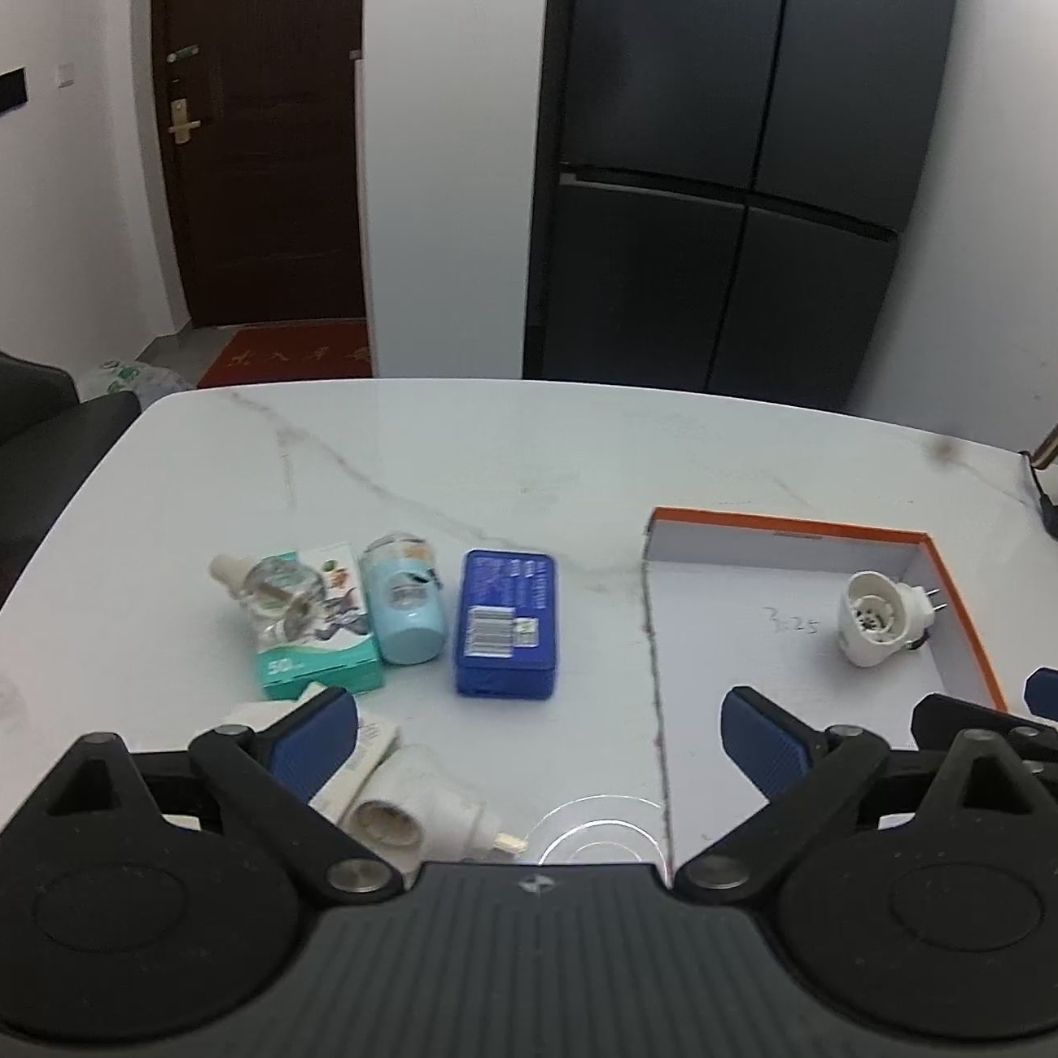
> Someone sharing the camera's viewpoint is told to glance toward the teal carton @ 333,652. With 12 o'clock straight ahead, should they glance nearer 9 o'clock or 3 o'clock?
9 o'clock.
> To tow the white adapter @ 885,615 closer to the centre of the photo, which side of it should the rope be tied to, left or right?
Left.
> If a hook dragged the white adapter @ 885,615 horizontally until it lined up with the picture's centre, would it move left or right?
Left.
